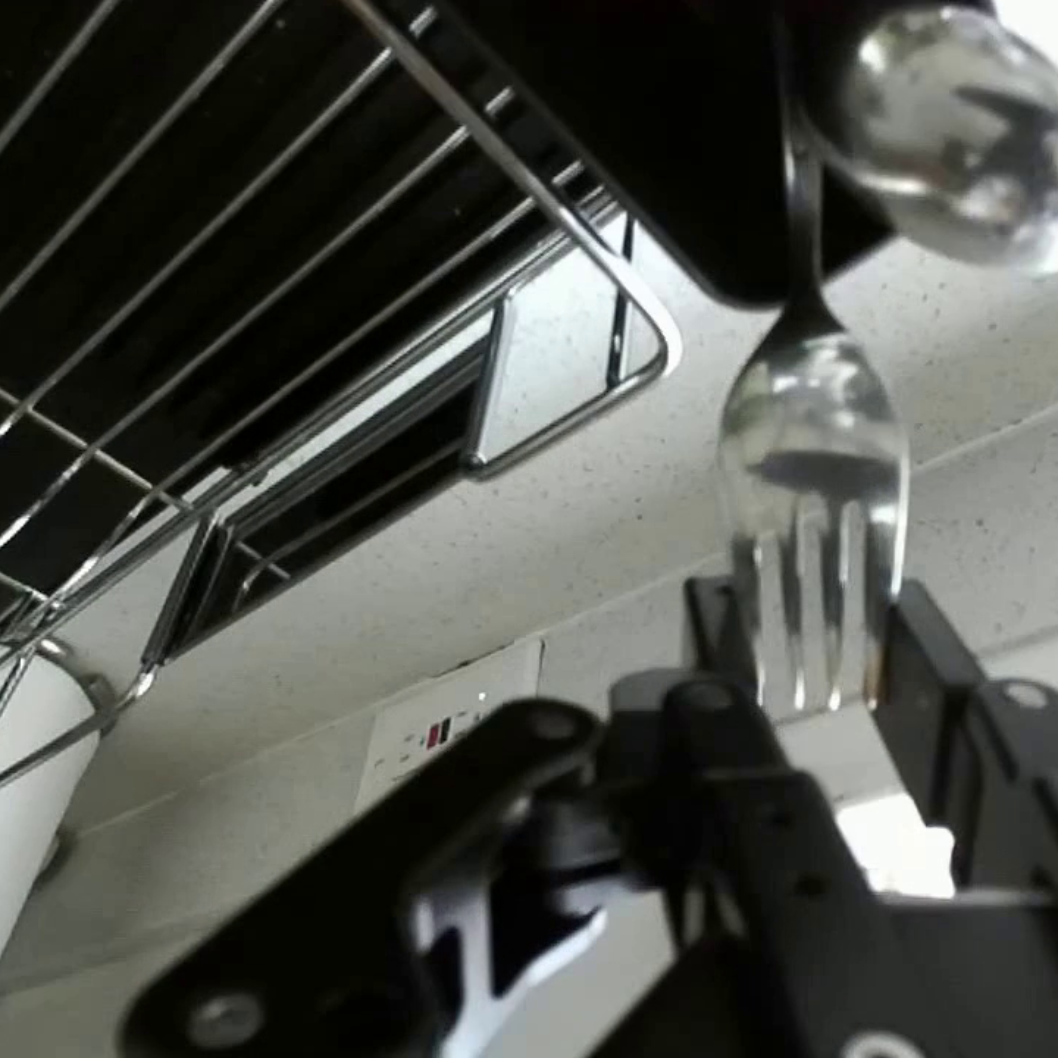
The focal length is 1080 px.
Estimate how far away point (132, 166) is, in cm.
28.9
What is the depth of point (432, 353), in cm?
32.8
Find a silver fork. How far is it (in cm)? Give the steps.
Position in the image: (814, 445)
Edges: (726, 399), (888, 399)
Apparent span = 888 − 726 = 162 px
Actual span ≈ 2.2 cm
Depth = focal length × actual span / apparent span = 1080 × 2.2 / 162 = 14.7 cm
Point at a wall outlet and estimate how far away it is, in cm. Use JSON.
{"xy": [429, 714], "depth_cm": 58.5}
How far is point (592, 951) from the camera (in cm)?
44.5
